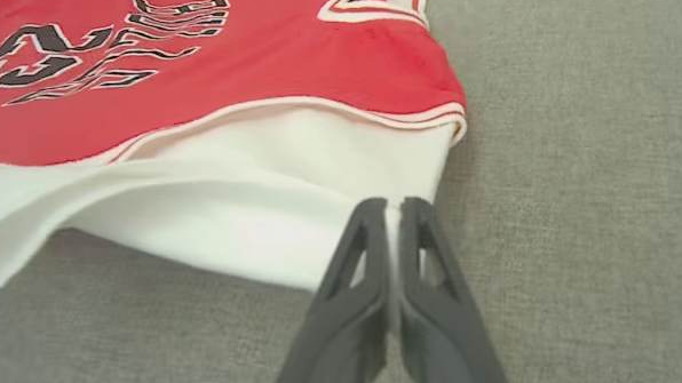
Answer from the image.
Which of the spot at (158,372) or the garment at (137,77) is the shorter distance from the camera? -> the spot at (158,372)
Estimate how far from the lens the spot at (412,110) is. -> 194 mm
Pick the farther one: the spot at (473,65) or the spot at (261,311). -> the spot at (473,65)
